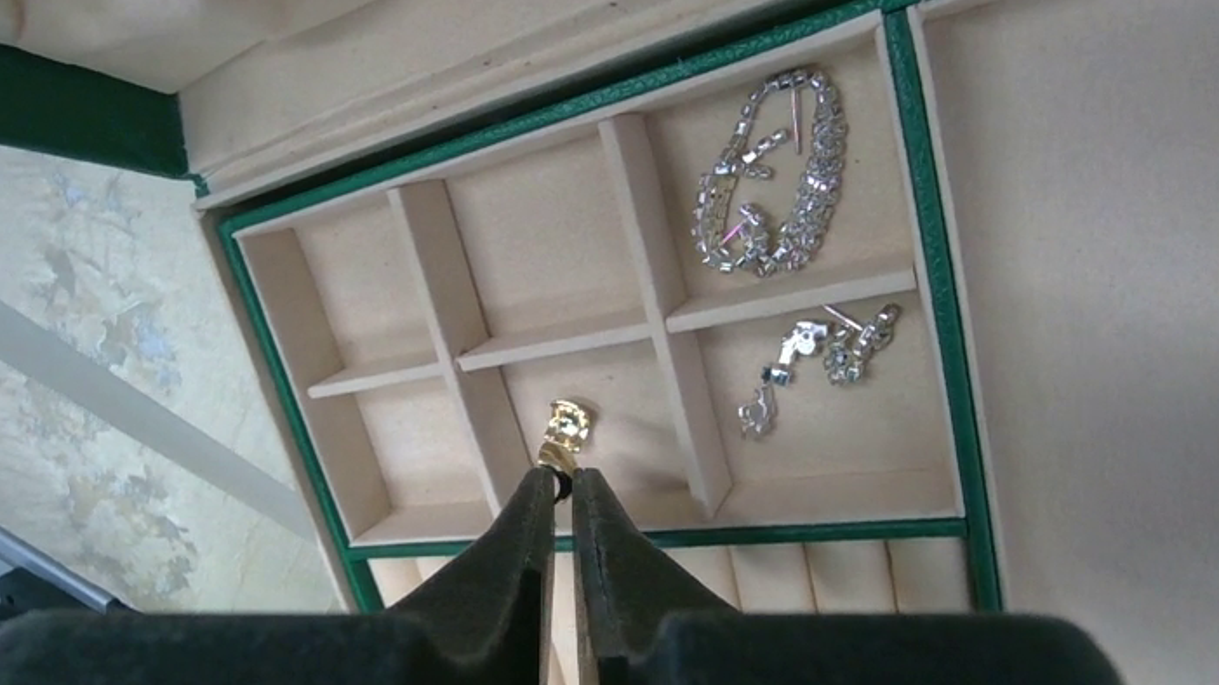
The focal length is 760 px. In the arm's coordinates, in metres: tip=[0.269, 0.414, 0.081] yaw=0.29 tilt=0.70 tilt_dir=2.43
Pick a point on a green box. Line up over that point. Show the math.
Green box: at (938, 272)
Where the gripper would land: (609, 440)
Gap right in the image ≈ 0.061 m
Gap up in the image ≈ 0.044 m
Image right, in the arm's axes = (cos(yaw), sin(yaw)) = (cos(0.29), sin(0.29)) = (0.958, 0.286)
Image up, in the arm's axes = (-sin(yaw), cos(yaw)) = (-0.286, 0.958)
Move = gap right × image right + gap up × image up = 0.061 × (0.958, 0.286) + 0.044 × (-0.286, 0.958) = (0.046, 0.060) m
Goal = tip + move = (0.269, 0.414) + (0.046, 0.060) = (0.315, 0.474) m
Length of the move = √(0.046² + 0.060²) = 0.076 m
Lined up already (within 0.02 m)? 0.076 ≥ 0.02, so no
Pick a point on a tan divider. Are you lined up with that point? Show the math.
Tan divider: at (489, 411)
Where the gripper would land: (609, 440)
Gap right in the image ≈ -0.026 m
Gap up in the image ≈ 0.006 m
Image right, in the arm's axes = (cos(yaw), sin(yaw)) = (cos(0.29), sin(0.29)) = (0.958, 0.286)
Image up, in the arm's axes = (-sin(yaw), cos(yaw)) = (-0.286, 0.958)
Move = gap right × image right + gap up × image up = -0.026 × (0.958, 0.286) + 0.006 × (-0.286, 0.958) = (-0.027, -0.002) m
Goal = tip + move = (0.269, 0.414) + (-0.027, -0.002) = (0.242, 0.412) m
Length of the move = √((-0.027)² + (-0.002)²) = 0.027 m
Lined up (within 0.02 m)? 0.027 ≥ 0.02, so no
